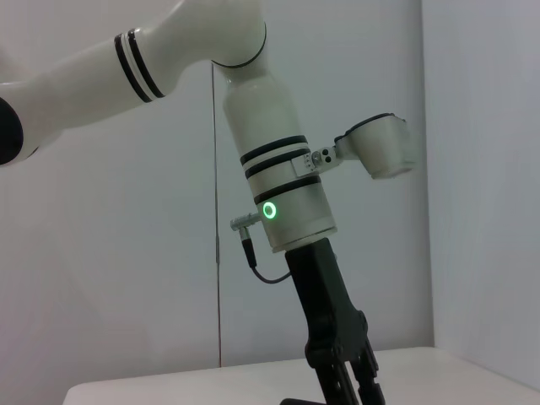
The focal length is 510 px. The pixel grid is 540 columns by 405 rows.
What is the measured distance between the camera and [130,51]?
374 millimetres

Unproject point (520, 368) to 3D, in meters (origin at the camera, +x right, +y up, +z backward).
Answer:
(0.325, -0.219, -0.687)

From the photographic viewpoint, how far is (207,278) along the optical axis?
80.6 cm

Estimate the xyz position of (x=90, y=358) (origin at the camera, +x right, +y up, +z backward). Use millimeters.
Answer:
(-275, -230, -767)

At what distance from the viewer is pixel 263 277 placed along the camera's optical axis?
81.7 centimetres

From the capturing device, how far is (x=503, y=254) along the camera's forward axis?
705 mm

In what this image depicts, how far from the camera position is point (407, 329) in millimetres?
882

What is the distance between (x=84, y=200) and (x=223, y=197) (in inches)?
8.07

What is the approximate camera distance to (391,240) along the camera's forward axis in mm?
873

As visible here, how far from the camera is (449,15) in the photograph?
79.0 centimetres

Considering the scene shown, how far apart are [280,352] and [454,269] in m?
0.31

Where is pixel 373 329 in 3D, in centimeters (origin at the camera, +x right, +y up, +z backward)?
(16.6, -21.3, -86.9)

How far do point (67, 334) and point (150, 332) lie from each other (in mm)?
118

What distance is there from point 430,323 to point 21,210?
681mm

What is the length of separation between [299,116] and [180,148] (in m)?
0.20

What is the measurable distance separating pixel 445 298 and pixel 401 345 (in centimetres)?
11.5

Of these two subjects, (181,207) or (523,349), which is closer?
(523,349)

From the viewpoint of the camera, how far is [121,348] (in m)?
0.78

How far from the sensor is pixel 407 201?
0.88 m

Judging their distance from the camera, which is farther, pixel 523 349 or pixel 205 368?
pixel 205 368
